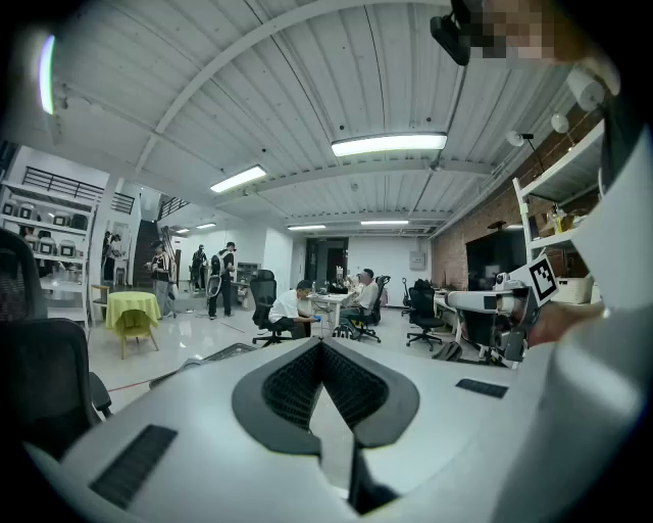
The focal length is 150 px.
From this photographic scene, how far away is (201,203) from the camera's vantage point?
120.76 inches

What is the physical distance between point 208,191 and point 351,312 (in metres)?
4.06

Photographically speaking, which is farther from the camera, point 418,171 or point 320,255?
point 320,255

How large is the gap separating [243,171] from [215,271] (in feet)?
7.52

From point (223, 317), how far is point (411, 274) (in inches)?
213.57

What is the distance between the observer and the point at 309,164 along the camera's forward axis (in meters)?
2.25

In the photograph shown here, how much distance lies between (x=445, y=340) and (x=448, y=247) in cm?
244.0

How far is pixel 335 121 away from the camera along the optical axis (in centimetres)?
139.9

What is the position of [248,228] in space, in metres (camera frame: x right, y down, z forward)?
(-2.271, -1.027, 4.365)

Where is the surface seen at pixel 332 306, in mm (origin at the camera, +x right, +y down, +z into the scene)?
(174, 866, 2877)

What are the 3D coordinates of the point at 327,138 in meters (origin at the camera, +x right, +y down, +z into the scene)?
(0.052, -1.609, 1.685)

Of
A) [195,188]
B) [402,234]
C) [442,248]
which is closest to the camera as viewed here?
[195,188]

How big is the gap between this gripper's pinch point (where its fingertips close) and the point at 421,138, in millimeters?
1850

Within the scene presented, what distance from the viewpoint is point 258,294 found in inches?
81.87

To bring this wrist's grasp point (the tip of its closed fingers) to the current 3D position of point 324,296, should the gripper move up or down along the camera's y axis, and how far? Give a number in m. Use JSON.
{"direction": "down", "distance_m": 0.549}

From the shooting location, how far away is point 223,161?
6.691 feet

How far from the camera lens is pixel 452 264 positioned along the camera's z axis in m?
3.14

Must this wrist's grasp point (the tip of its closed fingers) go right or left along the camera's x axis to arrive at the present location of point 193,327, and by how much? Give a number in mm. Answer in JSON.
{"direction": "left", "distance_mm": 2326}

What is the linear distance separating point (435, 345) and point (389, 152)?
313.7 cm

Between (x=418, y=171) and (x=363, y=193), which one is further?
(x=363, y=193)

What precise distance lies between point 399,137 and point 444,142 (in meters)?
0.47

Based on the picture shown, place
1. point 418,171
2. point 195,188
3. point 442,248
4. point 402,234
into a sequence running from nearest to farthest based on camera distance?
point 418,171 < point 195,188 < point 442,248 < point 402,234

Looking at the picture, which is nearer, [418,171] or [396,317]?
[418,171]

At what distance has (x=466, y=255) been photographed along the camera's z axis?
8.284 feet

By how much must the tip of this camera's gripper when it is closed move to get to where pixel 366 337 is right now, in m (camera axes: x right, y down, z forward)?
(0.795, 1.337, 2.488)

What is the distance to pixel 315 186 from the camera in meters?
2.93

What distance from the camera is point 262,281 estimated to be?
86.75 inches
